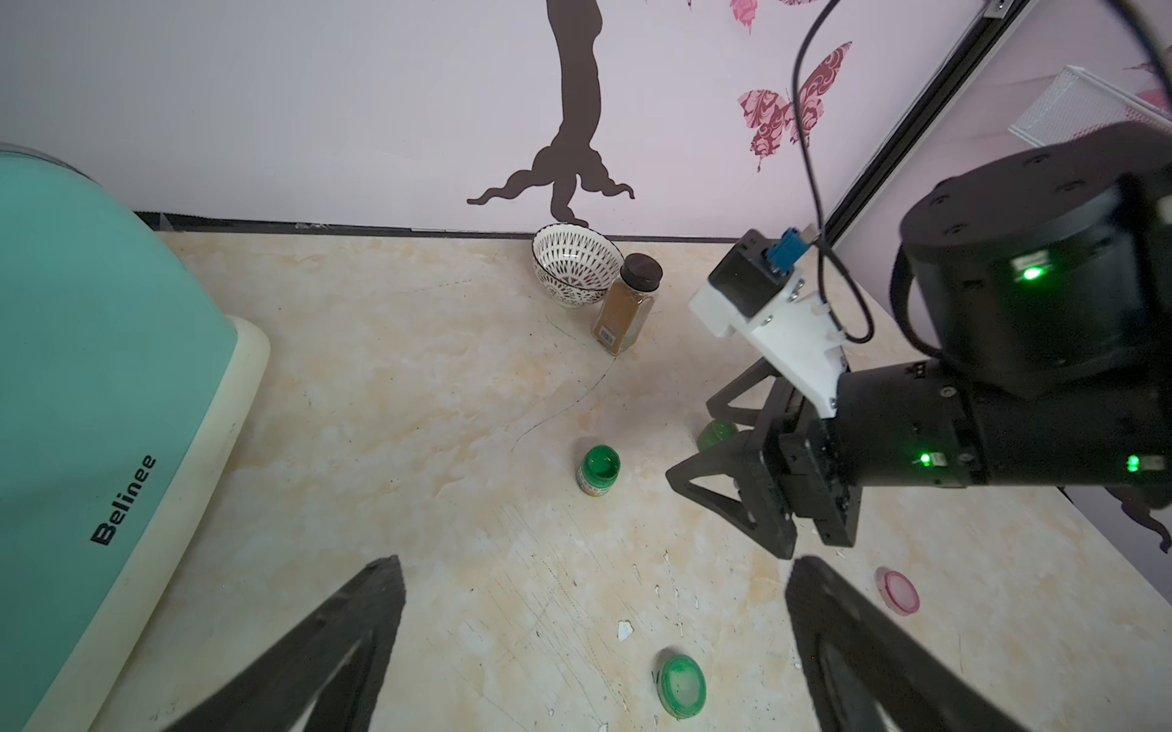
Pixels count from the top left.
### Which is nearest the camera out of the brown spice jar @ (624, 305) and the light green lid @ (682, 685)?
the light green lid

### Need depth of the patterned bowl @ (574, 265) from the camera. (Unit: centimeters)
52.4 centimeters

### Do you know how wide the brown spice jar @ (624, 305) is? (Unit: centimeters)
4.7 centimeters

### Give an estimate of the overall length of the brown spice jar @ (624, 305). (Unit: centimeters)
10.8 centimeters

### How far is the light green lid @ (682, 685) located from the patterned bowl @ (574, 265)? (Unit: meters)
0.408 meters

